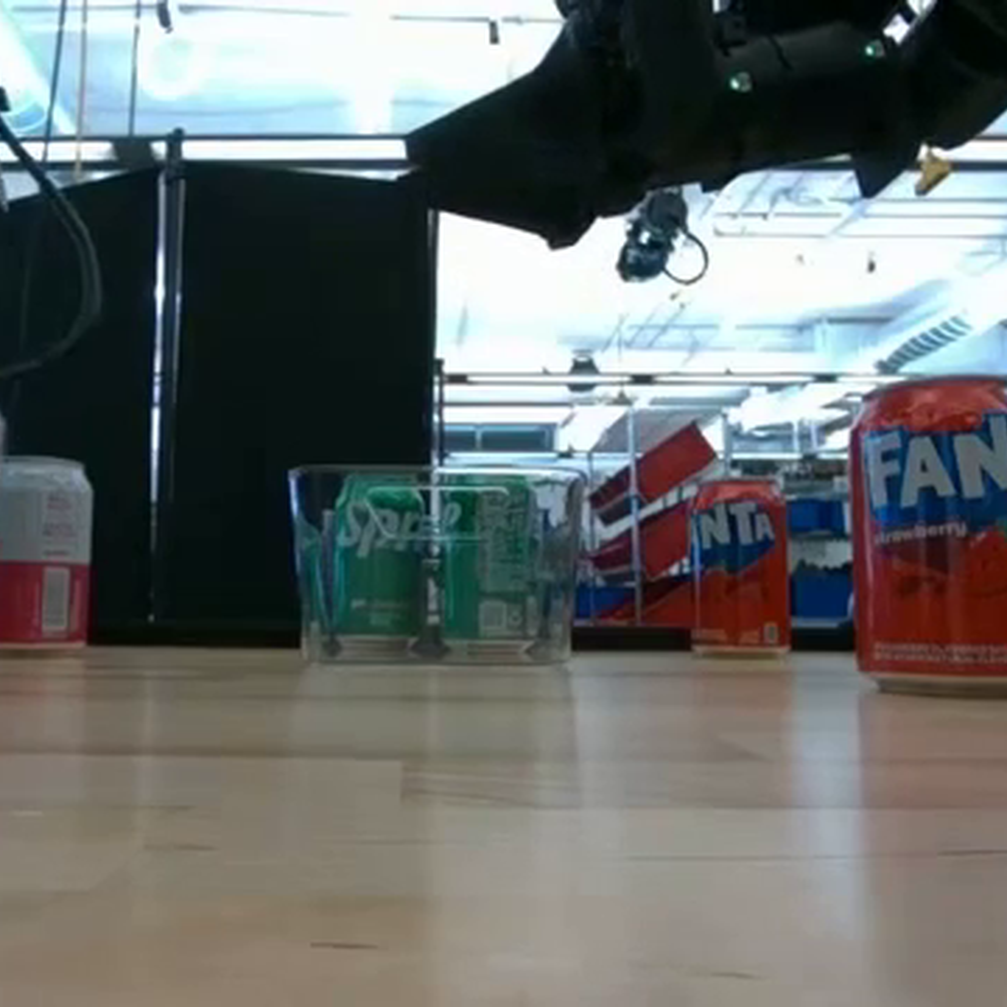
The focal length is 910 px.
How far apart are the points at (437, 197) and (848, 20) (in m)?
0.182
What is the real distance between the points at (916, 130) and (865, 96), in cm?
2.6
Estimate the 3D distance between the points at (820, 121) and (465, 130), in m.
0.150
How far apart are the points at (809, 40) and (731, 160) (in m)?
0.054
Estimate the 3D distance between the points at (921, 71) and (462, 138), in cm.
20.2
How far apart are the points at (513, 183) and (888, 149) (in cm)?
15.8
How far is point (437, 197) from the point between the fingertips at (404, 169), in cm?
2.8
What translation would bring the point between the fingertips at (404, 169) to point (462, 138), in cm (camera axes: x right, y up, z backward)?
2.3, 0.1, 3.1
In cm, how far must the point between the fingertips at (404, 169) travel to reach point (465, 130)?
4.0
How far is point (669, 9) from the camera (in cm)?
30.2
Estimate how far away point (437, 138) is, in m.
0.363
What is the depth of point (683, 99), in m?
0.303
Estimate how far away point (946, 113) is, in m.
0.395
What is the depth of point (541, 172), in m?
0.356
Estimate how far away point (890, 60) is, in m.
0.371
